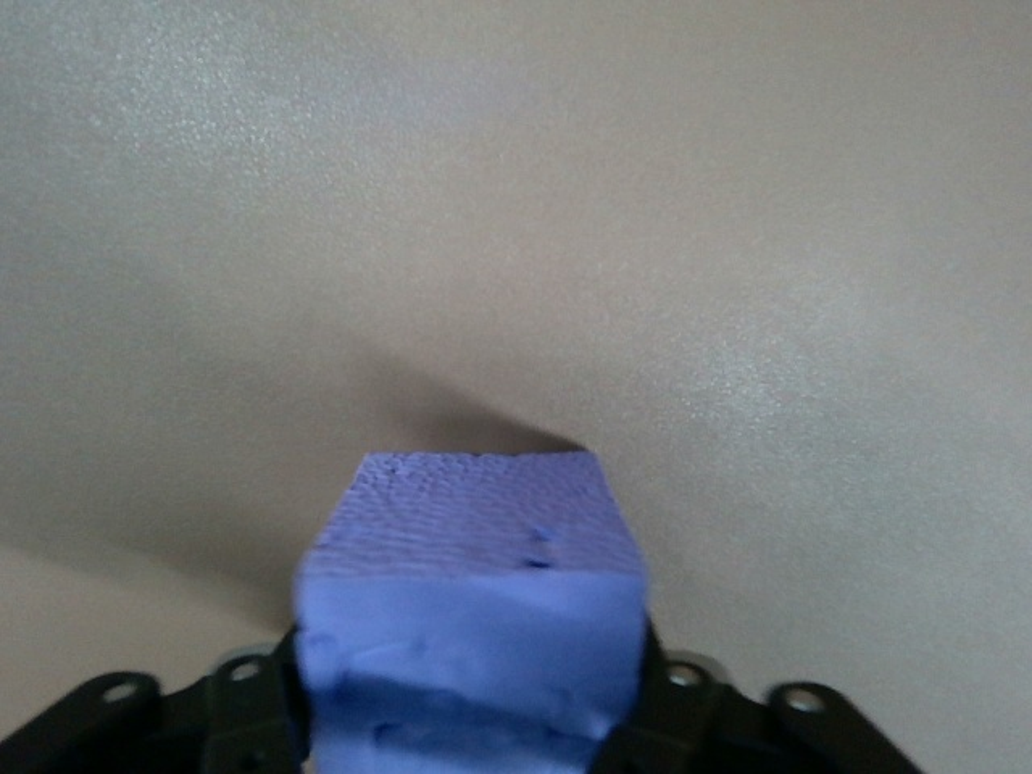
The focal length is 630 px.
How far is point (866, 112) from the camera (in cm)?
15.1
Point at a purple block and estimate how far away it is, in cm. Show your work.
Position in the image: (471, 589)
Endpoints: (297, 614), (645, 611)
Span in pixels = sqrt((645 - 297)^2 + (614 - 611)^2) = 348 px
True span ≈ 5.7 cm
Depth = focal length * true span / span in pixels = 630 * 5.7 / 348 = 10.3 cm
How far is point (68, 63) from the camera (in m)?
0.135
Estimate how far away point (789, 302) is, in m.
0.160
